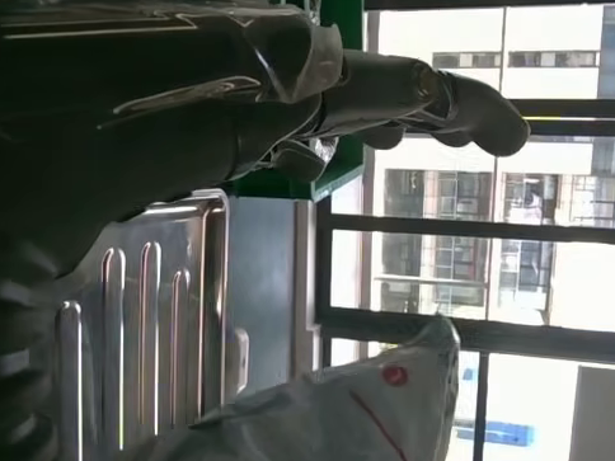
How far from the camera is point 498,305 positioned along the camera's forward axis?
2.960 meters

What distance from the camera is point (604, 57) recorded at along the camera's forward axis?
8.465 ft

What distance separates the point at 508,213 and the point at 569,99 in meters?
0.653

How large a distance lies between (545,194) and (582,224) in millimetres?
242

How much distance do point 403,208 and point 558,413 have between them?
146.9cm

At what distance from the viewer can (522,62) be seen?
2.720 m

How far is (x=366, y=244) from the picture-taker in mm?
3208

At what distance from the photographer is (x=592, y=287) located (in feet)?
9.055

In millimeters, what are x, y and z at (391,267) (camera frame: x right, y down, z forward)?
(496, 214, 3167)

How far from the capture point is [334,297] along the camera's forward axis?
10.890 feet

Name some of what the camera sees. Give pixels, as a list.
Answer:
- tray (146, 332)
- package (337, 446)

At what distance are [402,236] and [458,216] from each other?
0.342 meters

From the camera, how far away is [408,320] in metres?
3.157

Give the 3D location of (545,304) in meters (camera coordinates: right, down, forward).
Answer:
(1.297, 0.400, 2.862)

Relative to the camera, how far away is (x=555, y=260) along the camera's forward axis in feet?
9.243
